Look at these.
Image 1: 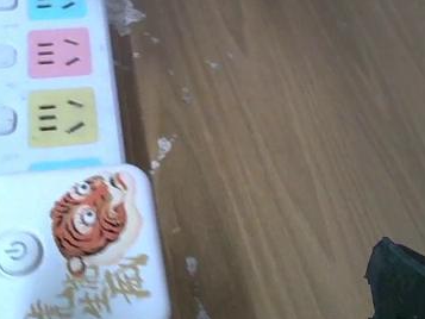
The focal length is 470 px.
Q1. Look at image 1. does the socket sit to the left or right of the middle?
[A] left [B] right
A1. A

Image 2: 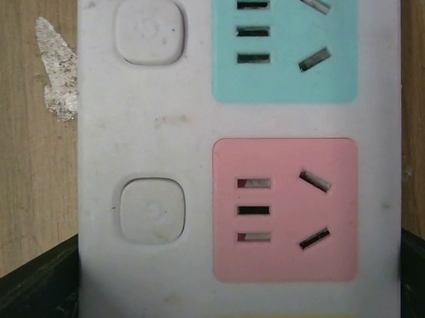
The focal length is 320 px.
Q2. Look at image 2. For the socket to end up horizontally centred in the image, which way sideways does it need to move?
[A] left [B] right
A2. A

